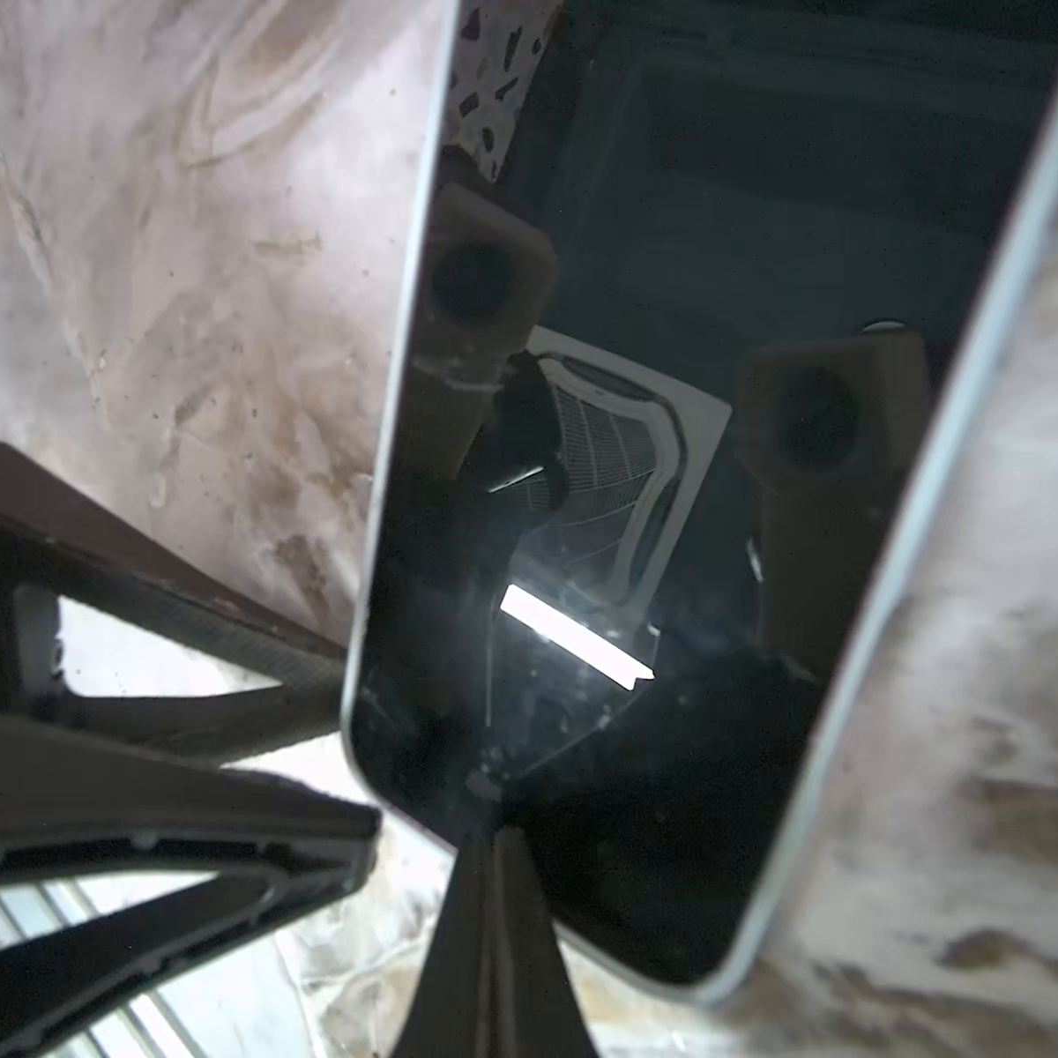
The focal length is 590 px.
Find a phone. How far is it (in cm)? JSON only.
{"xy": [743, 200], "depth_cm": 7.6}
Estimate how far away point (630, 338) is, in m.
0.085
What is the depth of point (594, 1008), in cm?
10.3
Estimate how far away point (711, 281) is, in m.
0.079
